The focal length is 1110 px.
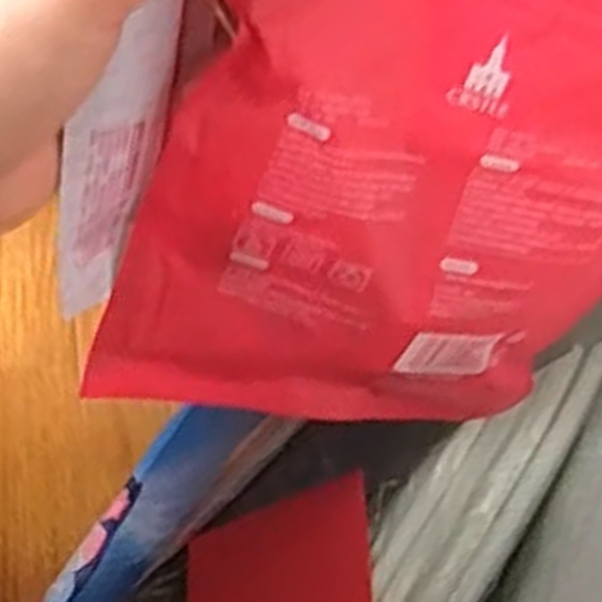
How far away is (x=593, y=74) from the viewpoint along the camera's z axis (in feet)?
0.91

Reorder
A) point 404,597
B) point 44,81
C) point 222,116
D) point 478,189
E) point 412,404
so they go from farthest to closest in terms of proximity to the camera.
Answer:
point 404,597
point 412,404
point 478,189
point 222,116
point 44,81

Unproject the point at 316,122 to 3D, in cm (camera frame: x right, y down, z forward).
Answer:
(0.4, -4.2, 26.1)

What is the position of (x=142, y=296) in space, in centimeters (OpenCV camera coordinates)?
(-4.4, -0.1, 30.4)

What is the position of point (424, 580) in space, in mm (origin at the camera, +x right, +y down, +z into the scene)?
(44, 99, 393)

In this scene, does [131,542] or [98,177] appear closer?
[98,177]

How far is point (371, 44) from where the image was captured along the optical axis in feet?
0.86

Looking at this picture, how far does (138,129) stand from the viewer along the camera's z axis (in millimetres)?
268

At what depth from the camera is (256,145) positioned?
266 mm

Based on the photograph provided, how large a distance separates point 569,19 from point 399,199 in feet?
0.20

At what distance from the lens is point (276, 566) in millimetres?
428

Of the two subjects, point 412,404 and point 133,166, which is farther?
point 412,404

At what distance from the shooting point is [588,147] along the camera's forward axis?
289 millimetres

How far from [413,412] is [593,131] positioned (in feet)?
0.37

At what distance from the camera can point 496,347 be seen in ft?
1.08

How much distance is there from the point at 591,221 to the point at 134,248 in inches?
4.89

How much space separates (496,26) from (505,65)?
0.034 ft

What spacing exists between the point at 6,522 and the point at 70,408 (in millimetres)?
59

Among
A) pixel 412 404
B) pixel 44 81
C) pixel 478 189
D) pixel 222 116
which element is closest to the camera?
pixel 44 81

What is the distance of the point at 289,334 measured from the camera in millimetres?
311

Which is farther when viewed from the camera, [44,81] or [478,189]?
[478,189]

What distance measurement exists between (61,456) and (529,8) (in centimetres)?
33.4

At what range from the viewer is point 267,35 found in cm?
24.8
